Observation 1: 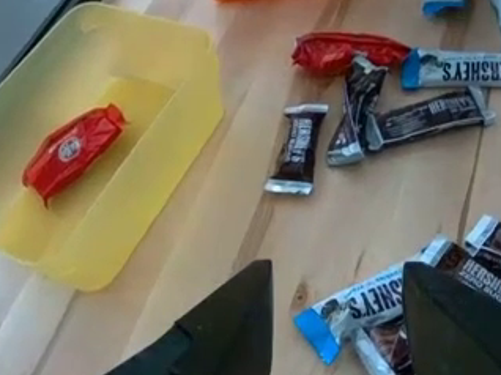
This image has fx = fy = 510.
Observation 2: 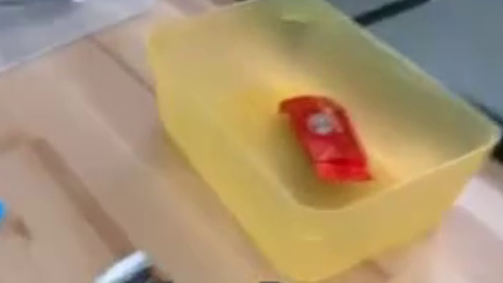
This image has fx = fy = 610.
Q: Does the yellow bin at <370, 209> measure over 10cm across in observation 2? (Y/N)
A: Y
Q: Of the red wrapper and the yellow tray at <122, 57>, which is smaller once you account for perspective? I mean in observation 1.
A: red wrapper
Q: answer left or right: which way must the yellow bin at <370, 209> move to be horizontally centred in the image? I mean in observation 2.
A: left
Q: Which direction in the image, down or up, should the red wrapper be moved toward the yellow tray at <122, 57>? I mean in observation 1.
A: up
